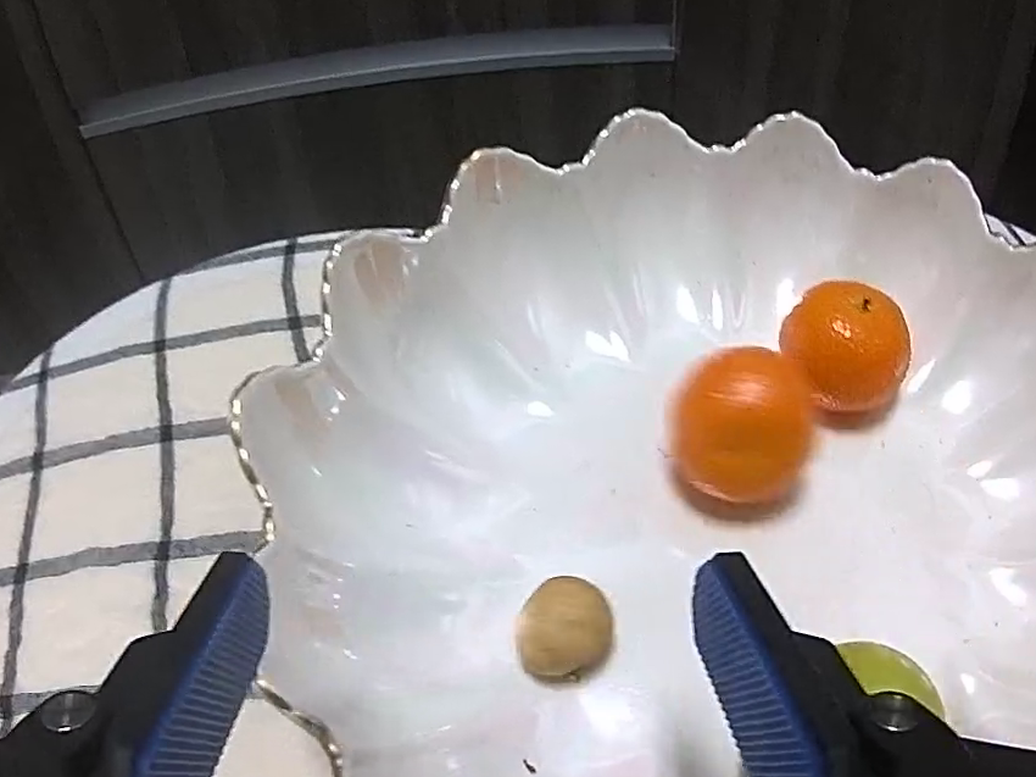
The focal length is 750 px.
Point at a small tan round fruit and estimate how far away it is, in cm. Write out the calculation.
Pixel: (566, 631)
Opposite edges: (514, 630), (614, 630)
Size in the image = 614 - 514 = 100 px
Physical size ~ 2.6 cm
Distance from the camera = focal length * physical size / size in the image = 750 * 2.6 / 100 = 19.5 cm
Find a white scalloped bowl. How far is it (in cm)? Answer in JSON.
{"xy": [490, 323], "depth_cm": 25.8}
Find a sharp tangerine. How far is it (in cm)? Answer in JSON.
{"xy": [846, 344], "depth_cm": 22.3}
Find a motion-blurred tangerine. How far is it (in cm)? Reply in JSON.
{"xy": [742, 423], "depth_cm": 20.4}
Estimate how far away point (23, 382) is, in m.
0.306
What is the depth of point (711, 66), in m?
0.654
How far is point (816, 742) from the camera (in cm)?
6.9
